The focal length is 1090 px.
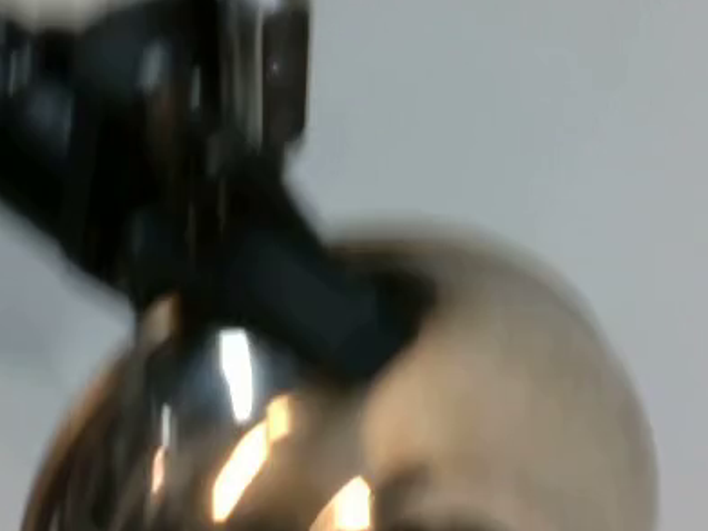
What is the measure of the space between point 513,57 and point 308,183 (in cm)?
19.1

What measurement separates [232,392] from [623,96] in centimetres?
48.2

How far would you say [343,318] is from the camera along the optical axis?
9.95 inches

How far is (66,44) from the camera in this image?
26.1cm

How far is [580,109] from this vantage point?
0.717 m

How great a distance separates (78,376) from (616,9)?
0.713 metres

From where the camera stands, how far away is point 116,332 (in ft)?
3.764

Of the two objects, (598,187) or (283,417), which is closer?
(283,417)

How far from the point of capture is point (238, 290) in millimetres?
253

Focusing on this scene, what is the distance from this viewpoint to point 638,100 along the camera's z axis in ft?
2.268

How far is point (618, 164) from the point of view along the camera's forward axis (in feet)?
2.275

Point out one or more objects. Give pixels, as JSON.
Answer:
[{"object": "lid", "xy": [379, 501]}]

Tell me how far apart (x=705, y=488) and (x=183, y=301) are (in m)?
0.455

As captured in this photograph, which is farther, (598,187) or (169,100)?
(598,187)

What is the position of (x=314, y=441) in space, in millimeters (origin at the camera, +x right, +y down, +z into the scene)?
(-10, 45, 280)

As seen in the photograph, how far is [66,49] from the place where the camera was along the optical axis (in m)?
0.261

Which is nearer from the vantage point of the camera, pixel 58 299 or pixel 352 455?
pixel 352 455

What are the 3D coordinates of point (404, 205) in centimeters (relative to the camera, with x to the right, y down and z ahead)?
(3.6, -4.3, 79.8)
